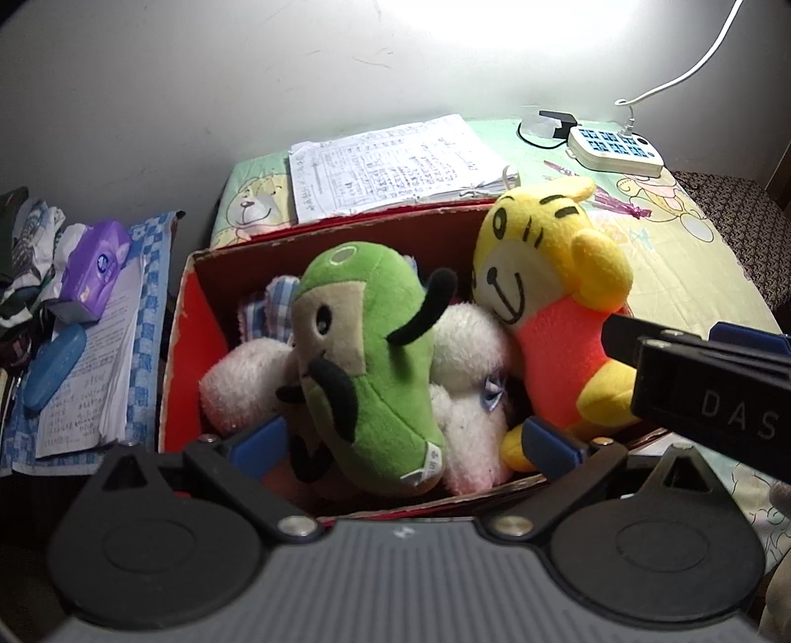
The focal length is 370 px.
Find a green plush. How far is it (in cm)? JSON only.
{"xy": [364, 315], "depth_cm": 15.8}
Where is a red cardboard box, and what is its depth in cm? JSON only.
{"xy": [438, 235], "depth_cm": 26.3}
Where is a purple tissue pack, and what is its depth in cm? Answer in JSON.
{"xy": [94, 264], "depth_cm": 36.3}
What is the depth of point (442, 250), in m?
0.276
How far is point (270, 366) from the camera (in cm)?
21.0
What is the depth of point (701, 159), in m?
0.686
